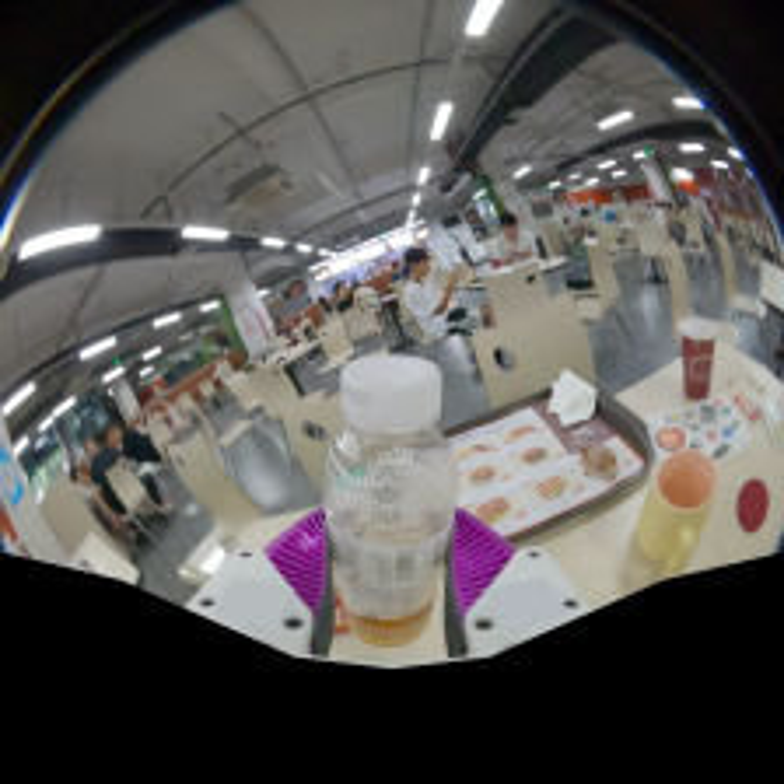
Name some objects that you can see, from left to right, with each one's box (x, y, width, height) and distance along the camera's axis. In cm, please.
1. beige chair: [168, 434, 94, 150]; 108.1 cm
2. ceiling air conditioner: [228, 164, 66, 50]; 314.4 cm
3. beige chair: [284, 396, 59, 98]; 77.0 cm
4. beige chair: [318, 318, 36, 56]; 354.7 cm
5. beige chair: [343, 304, 45, 50]; 376.8 cm
6. sticker sheet: [452, 402, 192, 134]; 41.5 cm
7. beige chair: [472, 294, 123, 116]; 70.7 cm
8. beige chair: [483, 262, 67, 64]; 157.3 cm
9. crumpled white napkin: [550, 371, 48, 56]; 46.6 cm
10. beige chair: [578, 242, 59, 112]; 148.3 cm
11. brown food piece: [581, 444, 39, 39]; 34.4 cm

